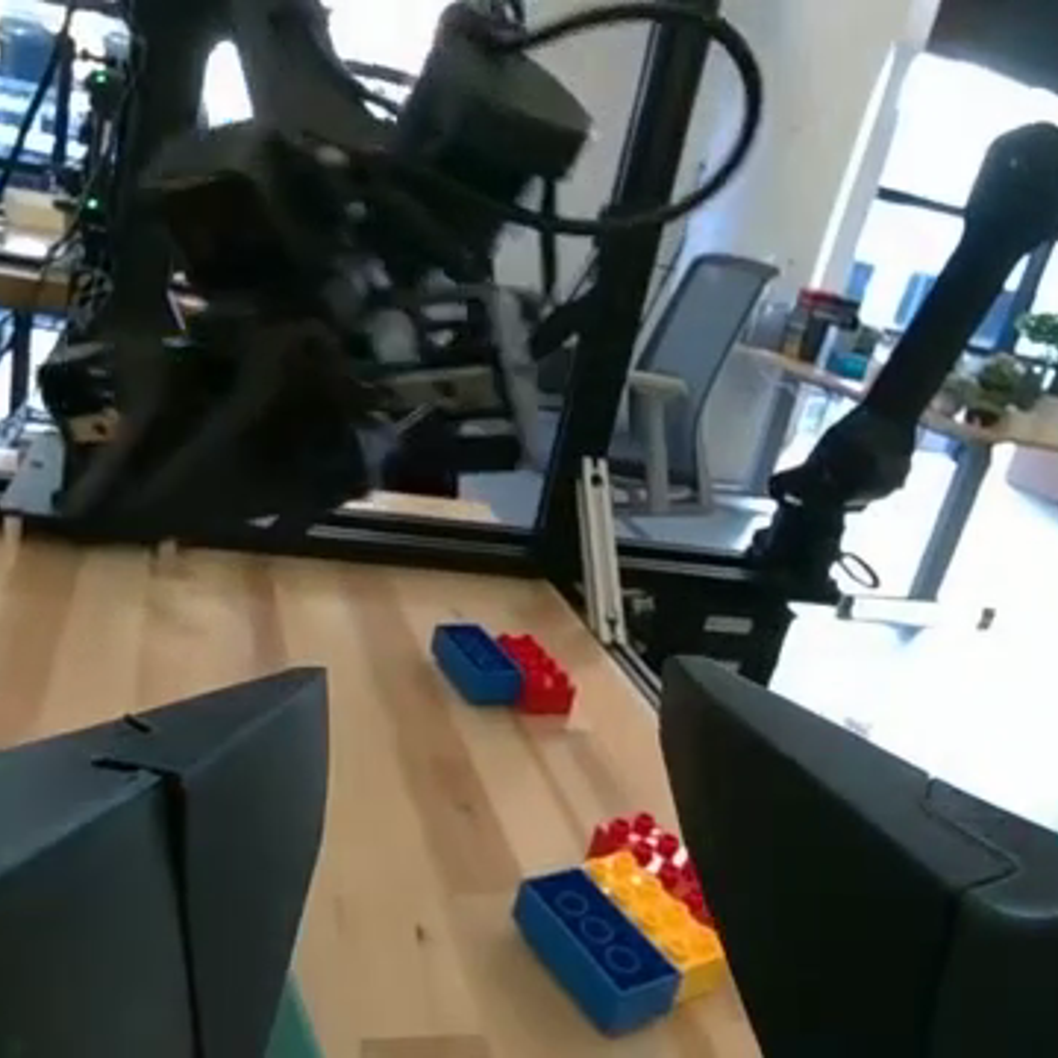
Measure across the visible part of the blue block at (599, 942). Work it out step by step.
Actual size ≈ 3.7 cm
Edge pixels: (559, 981), (625, 919)
Apparent size = sqrt((625 - 559)^2 + (981 - 919)^2) = 91 px
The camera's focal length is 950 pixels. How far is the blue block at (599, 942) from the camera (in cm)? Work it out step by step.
Distance = focal length * actual size / apparent size = 950 * 3.7 / 91 = 38.6 cm
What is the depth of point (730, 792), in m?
0.09
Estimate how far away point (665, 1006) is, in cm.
36.5
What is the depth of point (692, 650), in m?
0.83
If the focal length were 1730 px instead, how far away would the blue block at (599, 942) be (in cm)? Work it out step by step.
Distance = focal length * actual size / apparent size = 1730 * 3.7 / 91 = 70.3 cm
